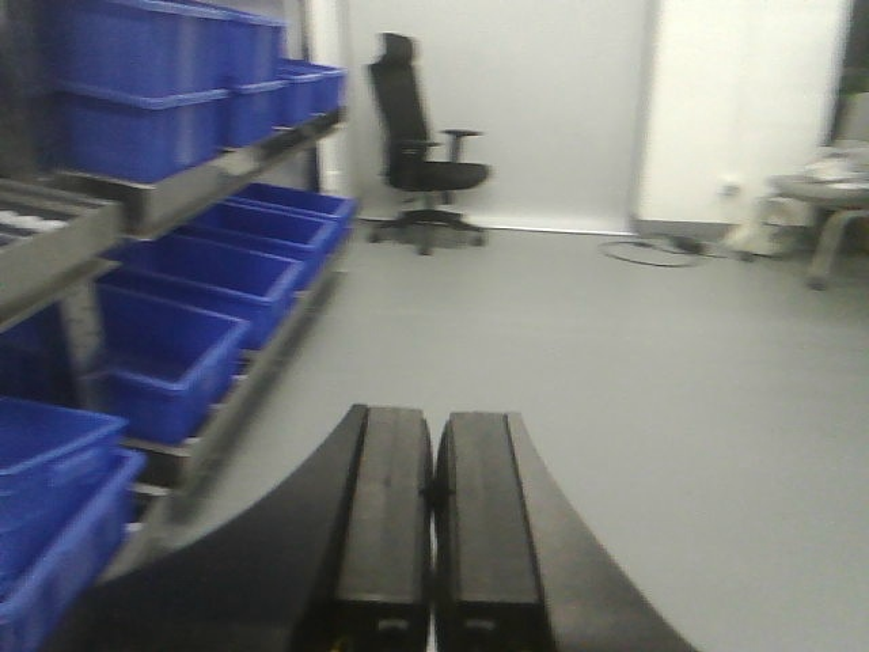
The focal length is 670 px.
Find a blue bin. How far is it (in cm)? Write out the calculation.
Position in the image: (125, 136)
Endpoints: (141, 182), (144, 98)
Size in the image = √((144 − 141)² + (182 − 98)²) = 84 px
Physical size ≈ 12.9 cm
Depth = focal length × physical size ÷ size in the image = 670 × 12.9 ÷ 84 = 102.9 cm
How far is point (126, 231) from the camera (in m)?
1.046
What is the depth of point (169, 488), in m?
1.290
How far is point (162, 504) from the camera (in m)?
1.255
